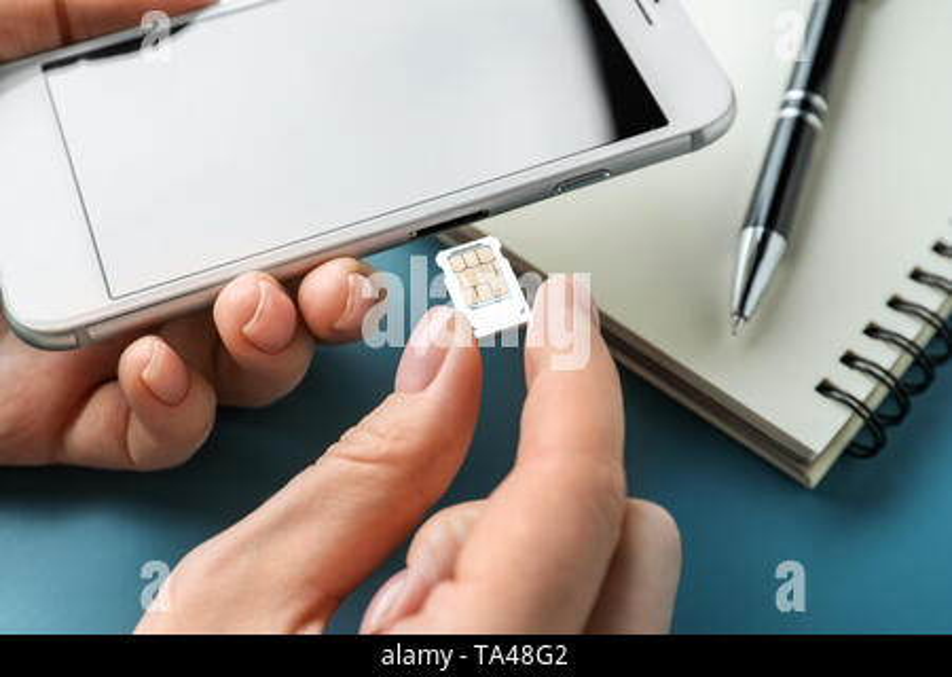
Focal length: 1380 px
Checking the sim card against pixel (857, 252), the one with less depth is the sim card.
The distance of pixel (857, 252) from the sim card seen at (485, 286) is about 0.075 m.
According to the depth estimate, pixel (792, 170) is 0.248 m from the camera.
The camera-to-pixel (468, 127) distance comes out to 0.235 m.
